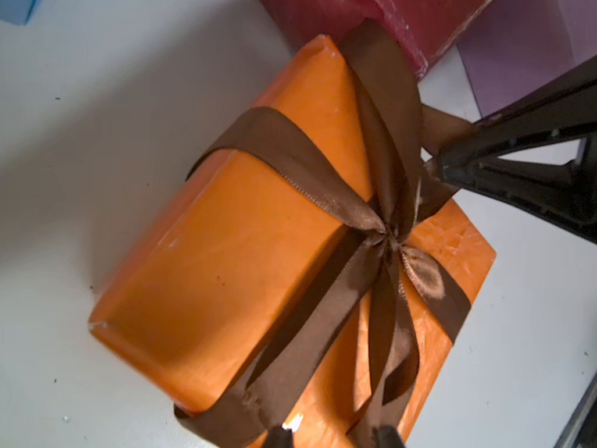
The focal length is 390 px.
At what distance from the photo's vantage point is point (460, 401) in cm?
28.1

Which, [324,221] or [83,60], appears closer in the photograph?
[324,221]

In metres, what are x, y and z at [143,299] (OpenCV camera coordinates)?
(-0.048, 0.022, 0.127)

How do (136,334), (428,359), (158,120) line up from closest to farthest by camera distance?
(136,334)
(428,359)
(158,120)

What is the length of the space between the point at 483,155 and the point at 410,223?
41 mm

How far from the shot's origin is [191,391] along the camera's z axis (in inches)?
5.19

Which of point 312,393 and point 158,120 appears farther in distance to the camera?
point 158,120

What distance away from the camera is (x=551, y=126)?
0.463 feet

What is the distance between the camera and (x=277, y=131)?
0.483 ft

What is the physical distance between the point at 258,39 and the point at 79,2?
87mm

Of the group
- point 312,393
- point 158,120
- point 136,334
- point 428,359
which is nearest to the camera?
point 136,334

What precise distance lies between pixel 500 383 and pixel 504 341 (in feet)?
0.10

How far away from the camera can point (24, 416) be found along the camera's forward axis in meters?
0.18

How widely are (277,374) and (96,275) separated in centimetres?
10.4

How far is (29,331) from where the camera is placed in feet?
0.59

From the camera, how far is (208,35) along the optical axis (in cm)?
21.8

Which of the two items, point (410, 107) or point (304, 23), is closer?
point (410, 107)

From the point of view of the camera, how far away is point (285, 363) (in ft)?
0.46

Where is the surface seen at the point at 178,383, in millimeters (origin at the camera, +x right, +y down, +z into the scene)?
(-38, 48, 130)

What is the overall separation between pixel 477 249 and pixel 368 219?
0.08 m

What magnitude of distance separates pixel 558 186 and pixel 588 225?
20 millimetres

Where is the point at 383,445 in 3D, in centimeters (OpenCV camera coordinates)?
(1.9, 4.5, 8.2)

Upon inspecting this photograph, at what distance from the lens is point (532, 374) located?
318 mm
